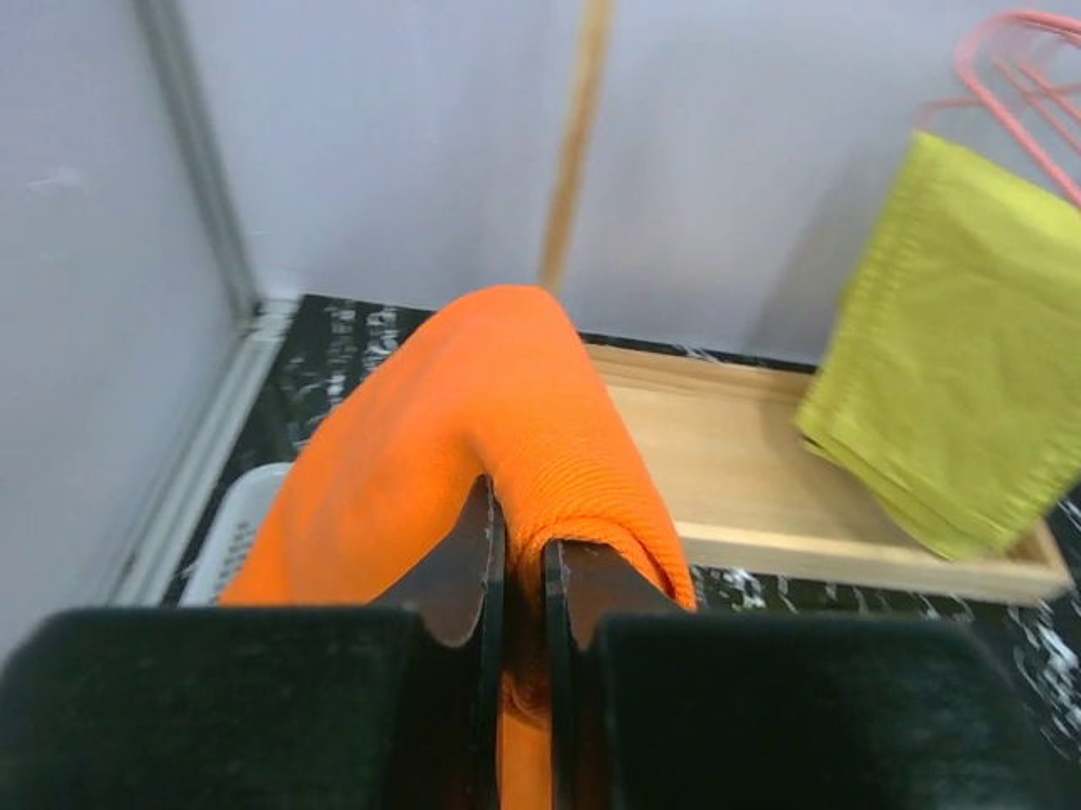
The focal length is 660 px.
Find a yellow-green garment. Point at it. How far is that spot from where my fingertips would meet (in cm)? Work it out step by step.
Where the fingertips would meet: pixel (534, 496), depth: about 14.9 cm
Yellow-green garment: pixel (943, 397), depth: about 56.0 cm
Ahead = object depth - fingertip depth = 56.0 - 14.9 = 41.1 cm
Right of the fingertips: about 34.5 cm
Down from the fingertips: about -3.1 cm
Total distance = sqrt(ahead^2 + right^2 + down^2) = sqrt(41.1^2 + 34.5^2 + (-3.1)^2) = 53.8 cm
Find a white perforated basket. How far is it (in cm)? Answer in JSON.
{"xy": [245, 505], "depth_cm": 52.3}
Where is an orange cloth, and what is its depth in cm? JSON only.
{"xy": [494, 392], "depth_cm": 14.2}
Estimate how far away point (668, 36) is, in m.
0.57
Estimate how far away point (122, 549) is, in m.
0.62
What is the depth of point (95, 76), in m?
0.51
